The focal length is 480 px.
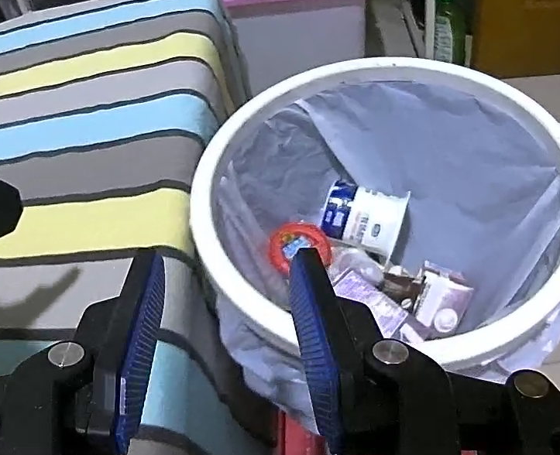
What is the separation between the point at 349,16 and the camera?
3.067ft

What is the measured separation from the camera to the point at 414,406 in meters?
0.072

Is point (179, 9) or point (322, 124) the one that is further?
point (179, 9)

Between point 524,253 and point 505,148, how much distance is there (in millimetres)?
80

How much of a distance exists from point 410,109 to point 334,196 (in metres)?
0.091

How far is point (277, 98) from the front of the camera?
1.099 feet

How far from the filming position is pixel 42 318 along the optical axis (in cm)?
23.7

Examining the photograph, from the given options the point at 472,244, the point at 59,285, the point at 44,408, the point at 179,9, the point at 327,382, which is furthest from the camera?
the point at 179,9

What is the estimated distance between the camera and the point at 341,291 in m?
0.285

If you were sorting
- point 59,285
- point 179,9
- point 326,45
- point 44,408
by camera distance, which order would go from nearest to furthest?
point 44,408
point 59,285
point 179,9
point 326,45

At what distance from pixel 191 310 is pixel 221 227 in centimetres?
5.5

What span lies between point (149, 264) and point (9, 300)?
19.0 cm

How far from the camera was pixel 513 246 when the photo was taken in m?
0.301

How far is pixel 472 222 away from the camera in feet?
1.163

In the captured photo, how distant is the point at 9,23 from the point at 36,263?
0.434m

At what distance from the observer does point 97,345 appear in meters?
0.083

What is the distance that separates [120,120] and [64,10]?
0.934 feet

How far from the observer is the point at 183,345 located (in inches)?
9.17

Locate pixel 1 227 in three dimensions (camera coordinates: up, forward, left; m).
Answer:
(-0.003, 0.135, 0.089)

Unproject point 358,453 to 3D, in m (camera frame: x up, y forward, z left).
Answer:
(-0.039, 0.074, -0.014)

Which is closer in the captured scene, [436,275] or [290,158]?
[436,275]

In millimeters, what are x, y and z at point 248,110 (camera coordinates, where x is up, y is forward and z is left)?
(82, 327, 22)

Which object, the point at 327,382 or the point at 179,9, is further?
the point at 179,9
